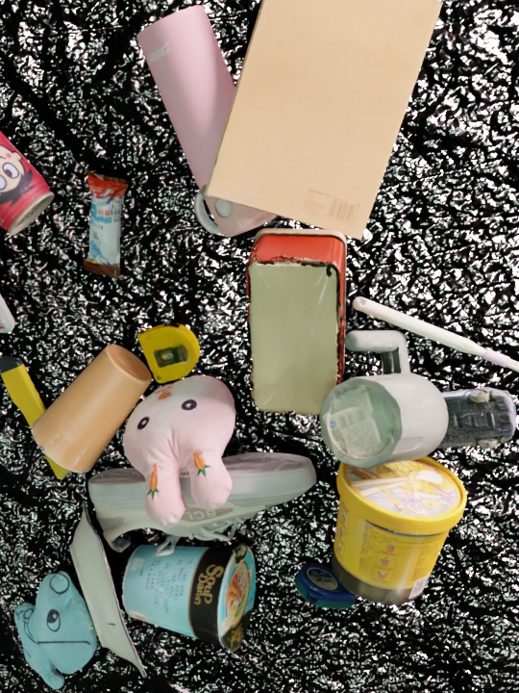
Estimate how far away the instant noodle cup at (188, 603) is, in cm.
94.0
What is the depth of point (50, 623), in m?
0.986
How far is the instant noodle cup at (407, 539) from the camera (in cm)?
84.9
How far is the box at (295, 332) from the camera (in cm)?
80.7
